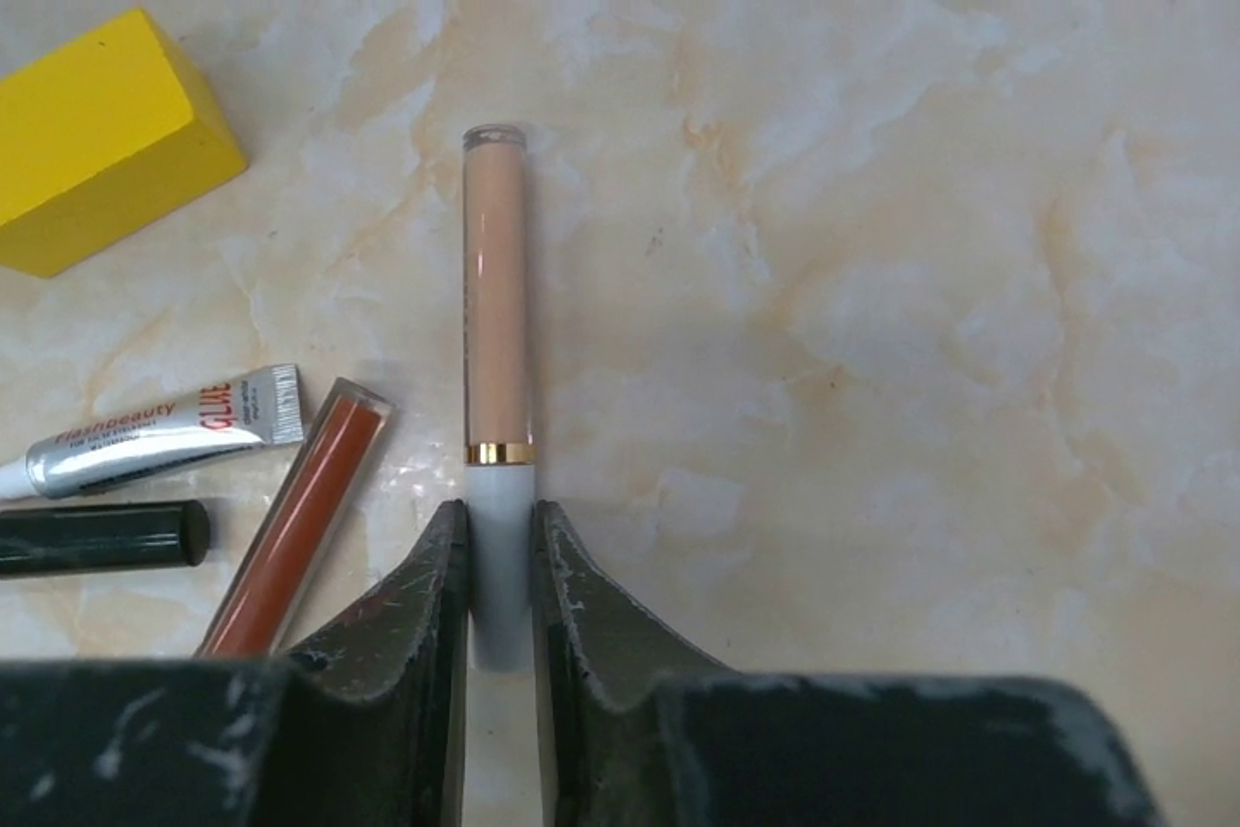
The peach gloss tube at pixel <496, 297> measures 12mm across.
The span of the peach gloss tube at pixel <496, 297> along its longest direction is 107mm.
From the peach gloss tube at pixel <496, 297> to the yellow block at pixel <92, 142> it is 78mm.
